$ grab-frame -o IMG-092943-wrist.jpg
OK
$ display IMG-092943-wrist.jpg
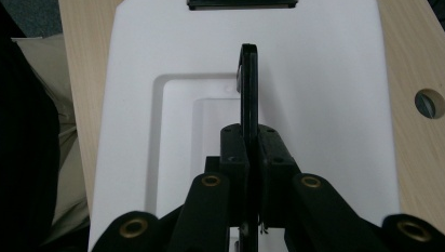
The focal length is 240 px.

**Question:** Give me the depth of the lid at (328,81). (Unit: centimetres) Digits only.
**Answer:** 15.1

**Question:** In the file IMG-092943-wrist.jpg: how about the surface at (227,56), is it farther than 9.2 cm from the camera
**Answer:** yep

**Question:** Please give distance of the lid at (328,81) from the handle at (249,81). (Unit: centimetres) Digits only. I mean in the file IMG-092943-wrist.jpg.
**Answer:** 7.7

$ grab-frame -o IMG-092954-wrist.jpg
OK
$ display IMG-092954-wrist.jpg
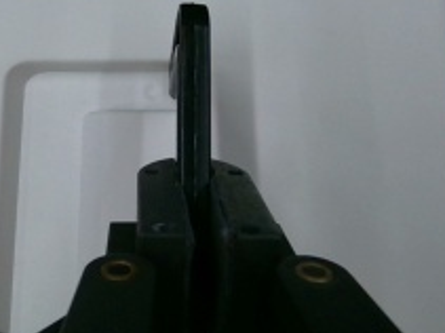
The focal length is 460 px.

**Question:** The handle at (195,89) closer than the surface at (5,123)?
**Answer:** yep

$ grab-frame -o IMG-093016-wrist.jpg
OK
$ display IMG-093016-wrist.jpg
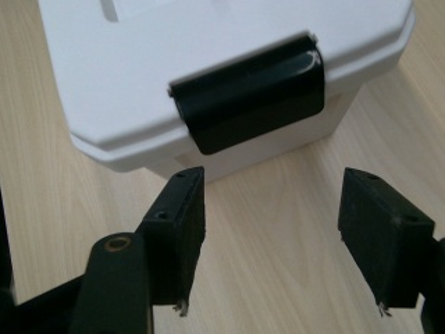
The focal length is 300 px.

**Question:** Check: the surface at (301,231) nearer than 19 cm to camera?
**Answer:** nope

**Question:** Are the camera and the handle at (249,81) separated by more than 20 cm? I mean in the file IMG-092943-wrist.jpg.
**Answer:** nope

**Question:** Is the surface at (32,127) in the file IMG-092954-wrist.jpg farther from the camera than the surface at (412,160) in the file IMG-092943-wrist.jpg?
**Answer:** nope

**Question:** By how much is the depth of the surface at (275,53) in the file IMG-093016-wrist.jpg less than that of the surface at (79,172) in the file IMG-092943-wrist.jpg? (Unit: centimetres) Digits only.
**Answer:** 25.8

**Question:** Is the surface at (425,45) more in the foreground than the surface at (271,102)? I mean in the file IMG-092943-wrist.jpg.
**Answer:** nope

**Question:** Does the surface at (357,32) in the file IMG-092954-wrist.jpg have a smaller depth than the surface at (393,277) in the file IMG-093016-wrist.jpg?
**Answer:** nope

